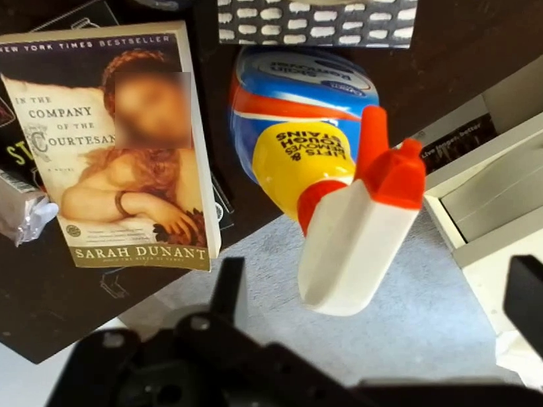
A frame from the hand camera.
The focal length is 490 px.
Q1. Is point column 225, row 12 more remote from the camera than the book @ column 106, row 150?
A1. No

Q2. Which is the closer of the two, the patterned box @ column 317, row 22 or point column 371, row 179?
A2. point column 371, row 179

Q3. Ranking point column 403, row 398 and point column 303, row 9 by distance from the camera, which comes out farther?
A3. point column 303, row 9

